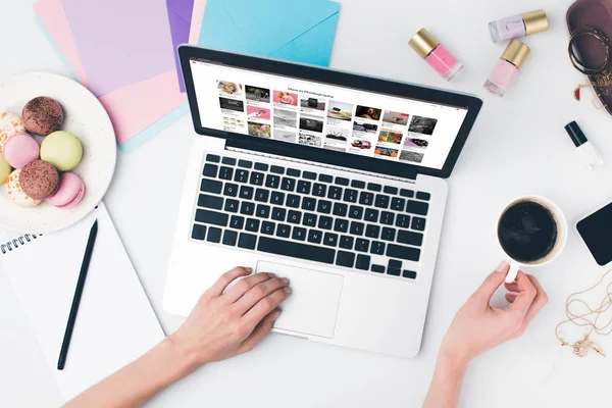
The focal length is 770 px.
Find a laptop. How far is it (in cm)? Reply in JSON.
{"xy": [317, 193], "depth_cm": 91.3}
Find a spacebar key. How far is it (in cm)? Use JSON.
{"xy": [296, 250], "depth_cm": 91.0}
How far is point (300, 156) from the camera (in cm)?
91.3
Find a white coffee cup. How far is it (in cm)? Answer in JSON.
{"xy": [556, 245], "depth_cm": 87.7}
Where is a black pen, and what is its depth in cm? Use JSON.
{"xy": [78, 296], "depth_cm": 93.0}
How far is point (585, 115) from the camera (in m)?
0.939
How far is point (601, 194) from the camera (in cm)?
93.3
